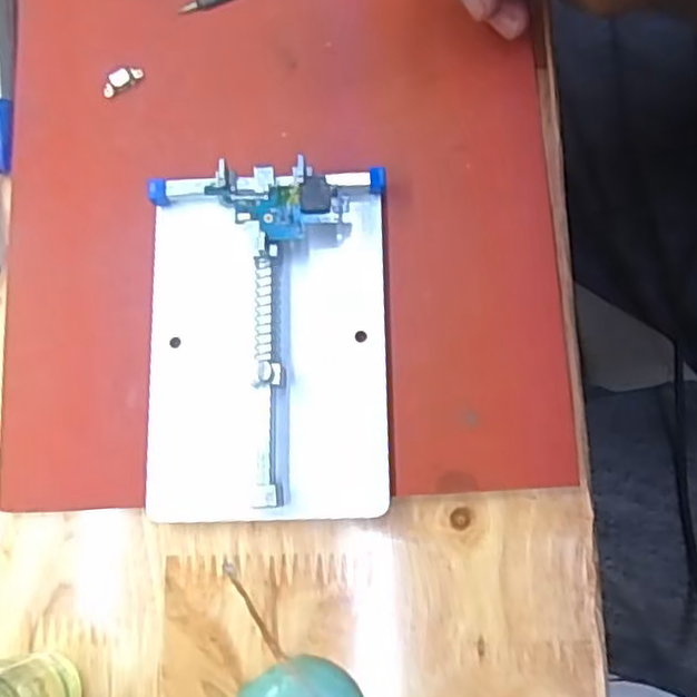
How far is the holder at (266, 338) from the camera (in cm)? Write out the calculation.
Endpoints: (269, 165), (266, 520)
Real size ~ 11.9 cm
Apparent size = sqrt((269 - 266)**2 + (520 - 165)**2) = 355 px
Focal length ~ 740 px
Depth = focal length * real size / apparent size = 740 * 11.9 / 355 = 24.8 cm
